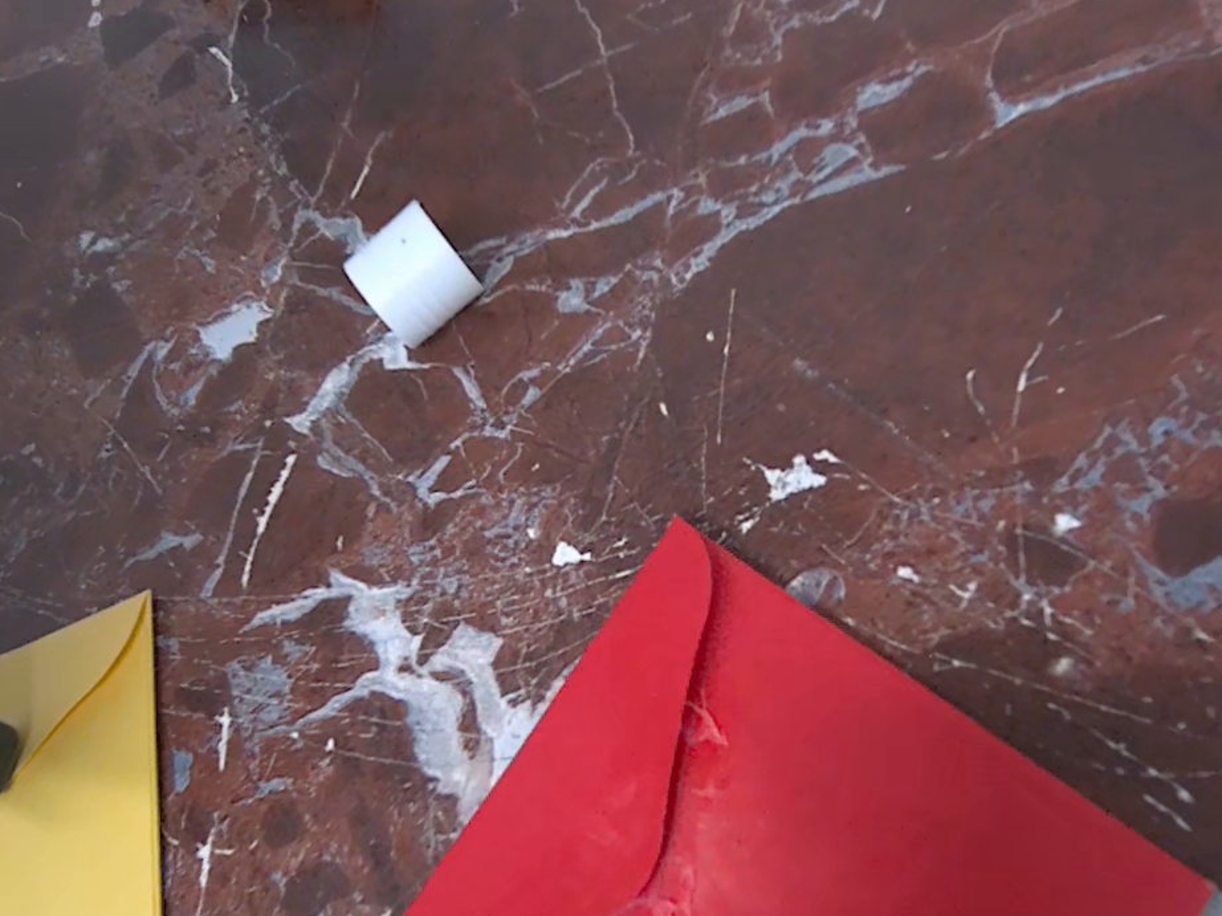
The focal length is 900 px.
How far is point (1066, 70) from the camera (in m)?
0.198
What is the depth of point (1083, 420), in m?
0.173
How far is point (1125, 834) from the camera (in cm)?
14.7
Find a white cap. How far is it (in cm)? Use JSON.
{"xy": [414, 281], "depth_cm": 20.3}
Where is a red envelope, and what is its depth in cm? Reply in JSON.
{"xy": [758, 834], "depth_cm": 16.0}
